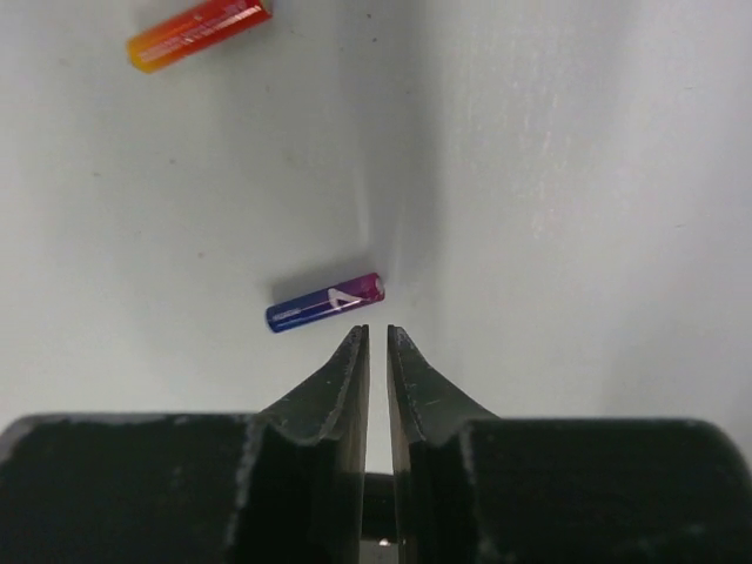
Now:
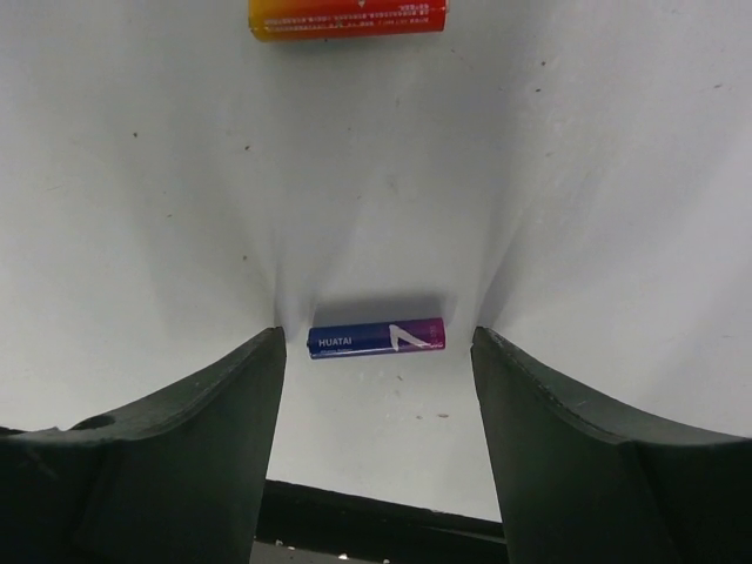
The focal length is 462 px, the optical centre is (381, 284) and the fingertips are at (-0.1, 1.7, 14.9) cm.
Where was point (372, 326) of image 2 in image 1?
[316, 294]
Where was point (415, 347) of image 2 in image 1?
[354, 304]
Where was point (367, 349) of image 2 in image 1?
[315, 314]
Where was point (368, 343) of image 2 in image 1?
[314, 310]
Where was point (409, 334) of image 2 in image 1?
[346, 294]
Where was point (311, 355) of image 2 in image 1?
[273, 329]
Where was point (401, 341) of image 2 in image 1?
[340, 301]
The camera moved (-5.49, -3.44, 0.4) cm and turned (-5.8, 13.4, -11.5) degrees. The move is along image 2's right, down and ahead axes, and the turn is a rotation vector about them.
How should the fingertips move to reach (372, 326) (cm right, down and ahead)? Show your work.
Same point in image 1: (316, 294)
Lens distortion: small
With the camera's turn undone = (316, 294) rotated by (5.8, -13.4, 11.5) degrees = (204, 221)
Disparity in x = 204 − 372 = -168 px
Pixels from centre = 204 − 381 = -177 px
Depth = (focal length × move right − pixels from centre × move ahead) ÷ disparity = (462 × (-5.49) − (-177) × 0.4) ÷ (-168) = (-2536.38 − (-70.8)) ÷ (-168) = -2465.58 ÷ (-168) = 14.7 cm
Right of the camera = (x − centre x) × depth ÷ focal length = (372 − 381) × 14.7 ÷ 462 = -0.3 cm
Down from the camera = (y − centre y) × depth ÷ focal length = (326 − 284) × 14.7 ÷ 462 = 1.3 cm
Offset = (right, down, depth) − fingertips = (-0.3, 1.3, 14.7) − (-0.1, 1.7, 14.9) = (-0.2, -0.4, -0.2) cm
Would the fingertips close on that exact spot? yes
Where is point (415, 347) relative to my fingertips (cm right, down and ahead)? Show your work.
Same point in image 1: (354, 304)
Lens distortion: small
With the camera's turn undone = (354, 304) rotated by (5.8, -13.4, 11.5) degrees = (244, 240)
Disparity in x = 244 − 415 = -171 px
Pixels from centre = 244 − 381 = -137 px
Depth = (focal length × move right − pixels from centre × move ahead) ÷ disparity = (462 × (-5.49) − (-137) × 0.4) ÷ (-171) = (-2536.38 − (-54.8)) ÷ (-171) = -2481.58 ÷ (-171) = 14.5 cm
Right of the camera = (x − centre x) × depth ÷ focal length = (415 − 381) × 14.5 ÷ 462 = 1.1 cm
Down from the camera = (y − centre y) × depth ÷ focal length = (347 − 284) × 14.5 ÷ 462 = 2.0 cm
Offset = (right, down, depth) − fingertips = (1.1, 2.0, 14.5) − (-0.1, 1.7, 14.9) = (1.2, 0.3, -0.4) cm
Would the fingertips close on that exact spot? yes
